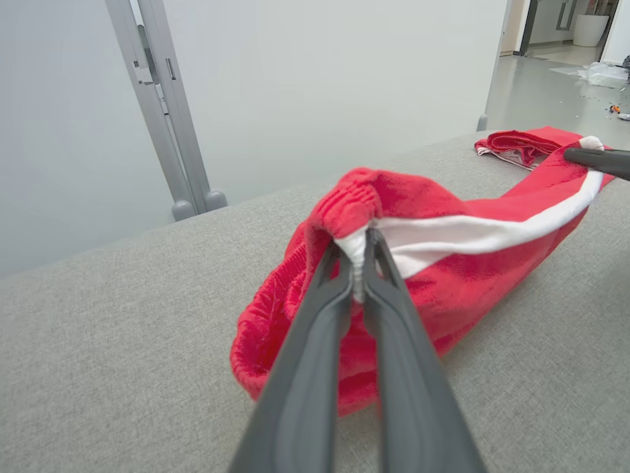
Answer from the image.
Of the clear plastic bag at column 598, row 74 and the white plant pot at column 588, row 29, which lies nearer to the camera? the clear plastic bag
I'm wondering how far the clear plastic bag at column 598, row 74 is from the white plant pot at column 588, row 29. 2.371 metres
